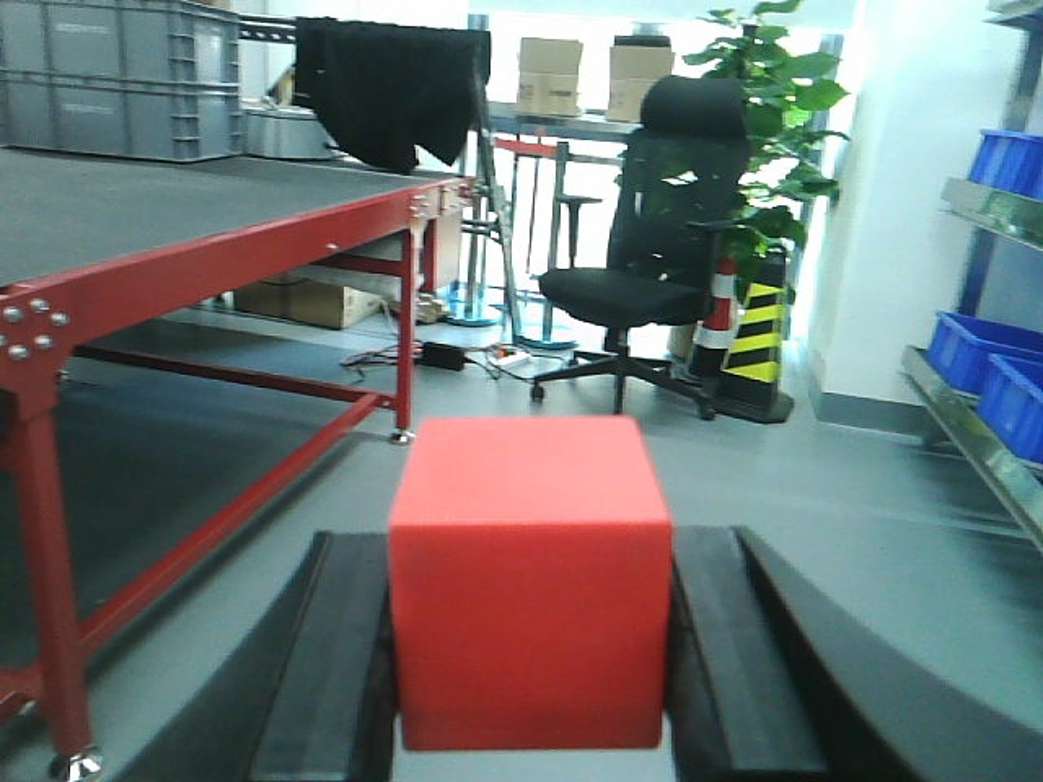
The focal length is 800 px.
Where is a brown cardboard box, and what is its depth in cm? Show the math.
Position in the image: (548, 61)
Opposite edges: (520, 75), (577, 78)
Apparent size = √((577 − 520)² + (78 − 75)²) = 57 px
Real size ≈ 23.7 cm
Depth = focal length × real size ÷ apparent size = 800 × 23.7 ÷ 57 = 332.6 cm
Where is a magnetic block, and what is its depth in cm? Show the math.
Position in the image: (530, 541)
Opposite edges: (530, 419), (530, 746)
Apparent size = 746 − 419 = 327 px
Real size ≈ 4.2 cm
Depth = focal length × real size ÷ apparent size = 800 × 4.2 ÷ 327 = 10.3 cm
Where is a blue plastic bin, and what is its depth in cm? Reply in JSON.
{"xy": [1012, 395], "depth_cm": 181.8}
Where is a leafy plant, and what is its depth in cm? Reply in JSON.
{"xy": [787, 88], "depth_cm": 307.2}
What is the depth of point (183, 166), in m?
2.325
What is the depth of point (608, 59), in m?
3.225
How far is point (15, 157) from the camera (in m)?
2.275
